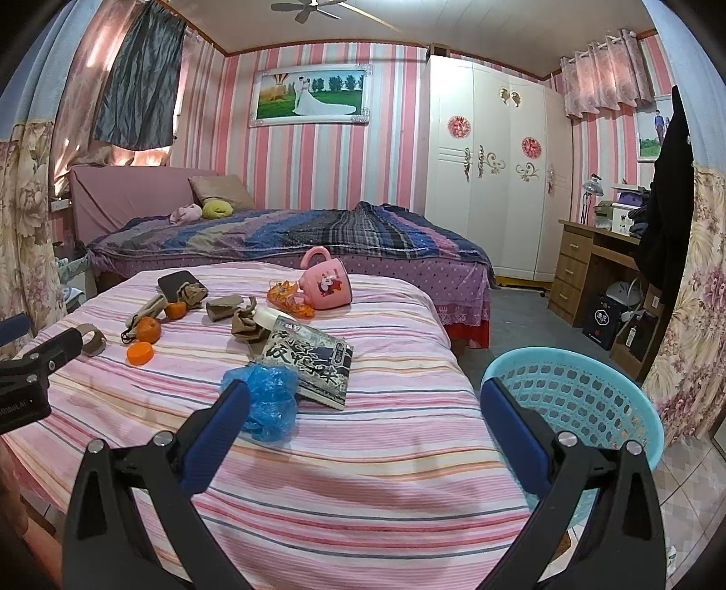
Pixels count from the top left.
Looking at this photo, would you say the point at (x=363, y=409) is nearer to the camera than the point at (x=196, y=182)?
Yep
Tell me how much more distant the point at (x=347, y=196) is than the point at (x=444, y=169). Round it.
About 0.7 m
Work out how far the point at (x=233, y=198) is from the camera's viewpoint. Round it.
About 2.5 m
Between the point at (x=291, y=472) and the point at (x=237, y=155), which is at greater depth?
The point at (x=237, y=155)
